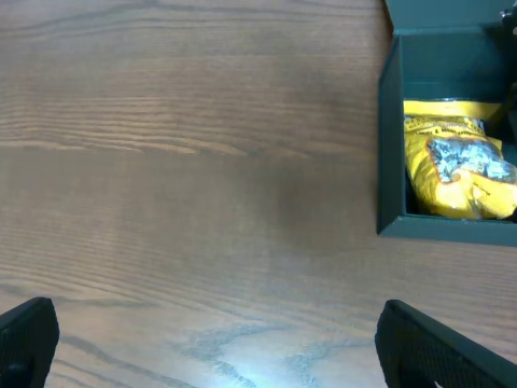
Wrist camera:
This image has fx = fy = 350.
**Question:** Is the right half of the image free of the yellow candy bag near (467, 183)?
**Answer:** no

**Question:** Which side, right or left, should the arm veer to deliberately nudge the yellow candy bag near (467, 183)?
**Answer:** right

